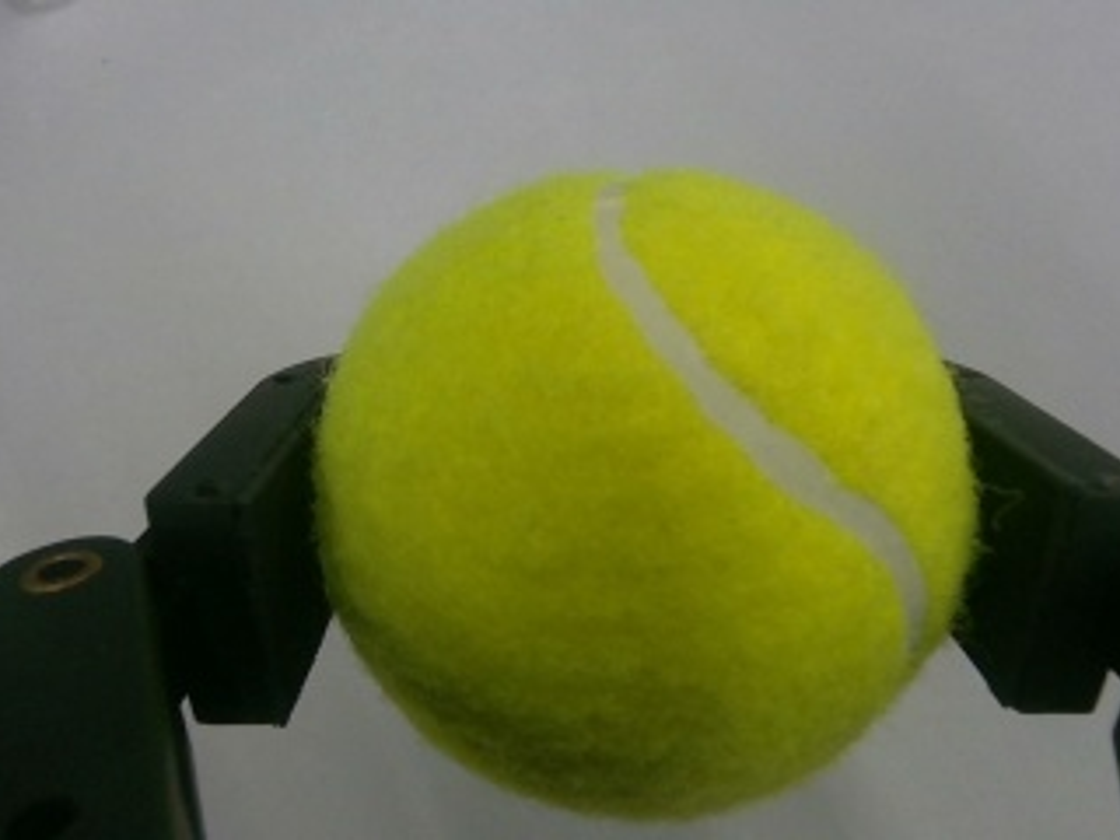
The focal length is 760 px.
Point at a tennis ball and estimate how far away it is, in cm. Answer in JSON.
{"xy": [649, 488], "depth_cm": 6.3}
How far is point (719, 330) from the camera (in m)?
0.064
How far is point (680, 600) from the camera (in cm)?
6.3
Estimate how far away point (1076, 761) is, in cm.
14.8
